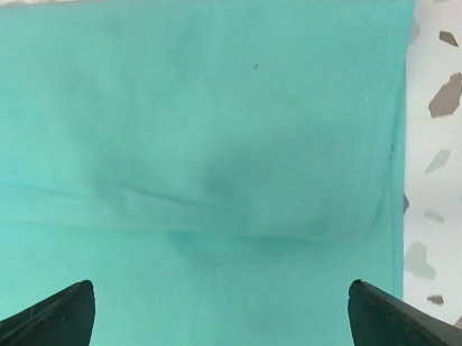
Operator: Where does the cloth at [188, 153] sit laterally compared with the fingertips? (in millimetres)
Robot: 17 mm left.
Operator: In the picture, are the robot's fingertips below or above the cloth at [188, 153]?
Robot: Below.
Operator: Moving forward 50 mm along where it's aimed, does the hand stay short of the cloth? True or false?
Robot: True.
